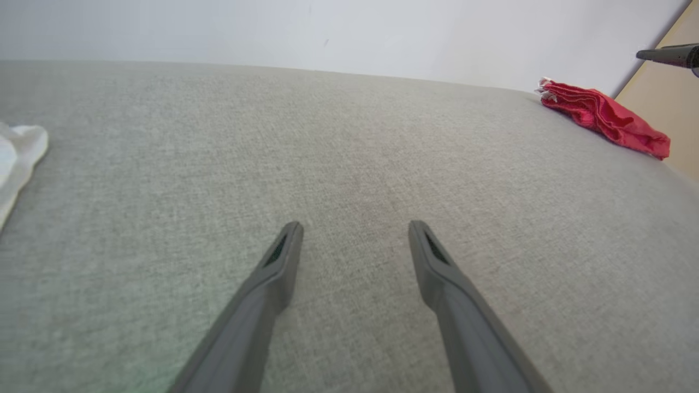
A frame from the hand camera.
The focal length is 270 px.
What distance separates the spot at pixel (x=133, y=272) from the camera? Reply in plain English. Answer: The spot at pixel (x=133, y=272) is at a depth of 8 centimetres.
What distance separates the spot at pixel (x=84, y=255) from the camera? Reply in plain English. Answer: The spot at pixel (x=84, y=255) is at a depth of 8 centimetres.
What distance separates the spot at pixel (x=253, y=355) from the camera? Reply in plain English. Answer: The spot at pixel (x=253, y=355) is at a depth of 6 centimetres.
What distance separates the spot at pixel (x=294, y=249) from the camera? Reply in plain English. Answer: The spot at pixel (x=294, y=249) is at a depth of 9 centimetres.
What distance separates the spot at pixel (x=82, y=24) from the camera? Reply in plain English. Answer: The spot at pixel (x=82, y=24) is at a depth of 32 centimetres.
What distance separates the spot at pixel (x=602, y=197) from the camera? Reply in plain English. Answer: The spot at pixel (x=602, y=197) is at a depth of 20 centimetres.
